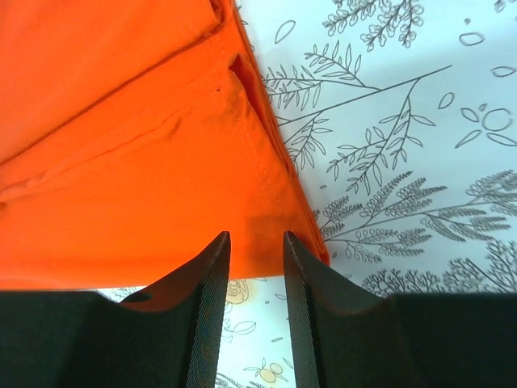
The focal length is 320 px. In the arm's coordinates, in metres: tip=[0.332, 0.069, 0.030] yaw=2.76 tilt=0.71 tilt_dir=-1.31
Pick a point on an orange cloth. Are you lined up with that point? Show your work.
Orange cloth: pixel (142, 149)
Where the gripper would land if lowered vertically: (271, 225)
Error right in the picture ≈ -0.082 m
Error up in the picture ≈ 0.034 m
Picture right, in the arm's axes = (cos(yaw), sin(yaw)) = (cos(2.76), sin(2.76)) = (-0.928, 0.372)
Picture up, in the arm's axes = (-sin(yaw), cos(yaw)) = (-0.372, -0.928)
Move = error right · picture right + error up · picture up = -0.082 · (-0.928, 0.372) + 0.034 · (-0.372, -0.928) = (0.063, -0.062) m
Target = tip + move = (0.332, 0.069) + (0.063, -0.062) = (0.395, 0.007) m
Length of the move = √(0.063² + (-0.062)²) = 0.088 m
Lined up (within 0.02 m)? 0.088 ≥ 0.02, so no
